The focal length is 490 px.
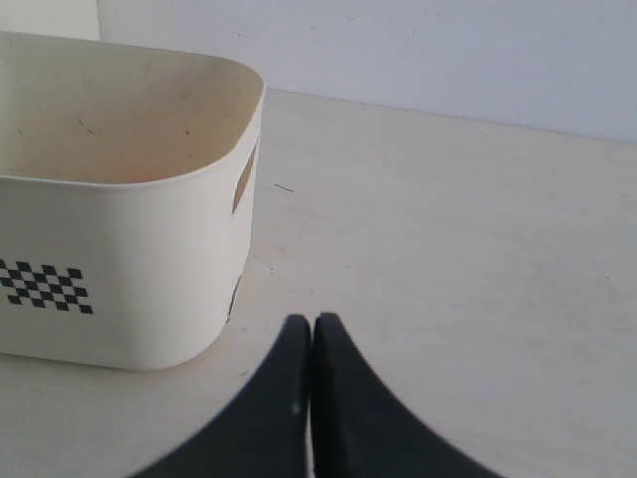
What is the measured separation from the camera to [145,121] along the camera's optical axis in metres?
0.374

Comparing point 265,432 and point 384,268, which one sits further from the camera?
point 384,268

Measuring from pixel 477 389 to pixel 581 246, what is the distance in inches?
7.89

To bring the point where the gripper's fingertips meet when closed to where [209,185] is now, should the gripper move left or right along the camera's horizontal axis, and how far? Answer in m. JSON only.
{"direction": "left", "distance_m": 0.051}

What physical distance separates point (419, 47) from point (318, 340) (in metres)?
0.560

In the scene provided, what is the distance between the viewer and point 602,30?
21.61 inches

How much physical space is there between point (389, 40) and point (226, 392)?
1.523ft

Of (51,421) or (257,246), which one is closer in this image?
(51,421)

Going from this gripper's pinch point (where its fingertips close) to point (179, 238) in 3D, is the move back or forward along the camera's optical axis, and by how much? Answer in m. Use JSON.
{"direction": "forward", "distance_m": 0.126}

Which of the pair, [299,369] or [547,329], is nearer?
[299,369]

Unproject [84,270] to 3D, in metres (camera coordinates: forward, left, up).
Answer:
(0.245, 0.115, -0.026)

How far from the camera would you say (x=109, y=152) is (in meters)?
0.392

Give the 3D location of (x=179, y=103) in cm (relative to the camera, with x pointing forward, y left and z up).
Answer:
(36.1, 10.1, 8.4)

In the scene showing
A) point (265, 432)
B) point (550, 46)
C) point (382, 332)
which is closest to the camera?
point (265, 432)

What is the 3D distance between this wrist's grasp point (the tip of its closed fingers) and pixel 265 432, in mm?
50

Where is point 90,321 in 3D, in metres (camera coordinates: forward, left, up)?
(0.271, 0.124, -0.057)

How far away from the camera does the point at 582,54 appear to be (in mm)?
566

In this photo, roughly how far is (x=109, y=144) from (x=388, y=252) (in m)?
0.239

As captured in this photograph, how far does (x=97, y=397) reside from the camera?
0.933 ft

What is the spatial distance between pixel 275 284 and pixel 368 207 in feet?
0.442

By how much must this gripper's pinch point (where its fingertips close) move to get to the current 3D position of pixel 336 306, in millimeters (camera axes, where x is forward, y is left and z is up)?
(233, -15, -32)

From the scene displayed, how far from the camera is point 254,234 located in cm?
41.4

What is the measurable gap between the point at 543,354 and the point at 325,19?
17.63 inches

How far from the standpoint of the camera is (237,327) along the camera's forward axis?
13.07 inches

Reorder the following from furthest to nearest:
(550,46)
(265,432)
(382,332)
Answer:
(550,46) > (382,332) > (265,432)

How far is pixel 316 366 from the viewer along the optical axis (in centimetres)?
9.3

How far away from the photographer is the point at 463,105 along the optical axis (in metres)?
0.627
